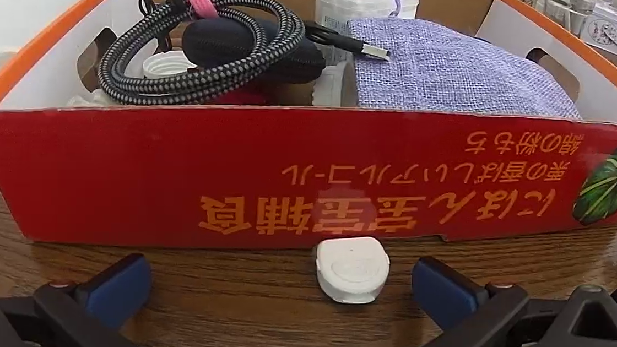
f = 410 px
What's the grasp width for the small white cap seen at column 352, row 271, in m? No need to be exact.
0.03 metres

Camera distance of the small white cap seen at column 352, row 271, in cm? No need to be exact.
15 centimetres

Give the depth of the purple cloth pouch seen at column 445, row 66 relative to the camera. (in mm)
184 millimetres

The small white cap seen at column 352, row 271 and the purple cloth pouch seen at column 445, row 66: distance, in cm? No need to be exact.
11 centimetres

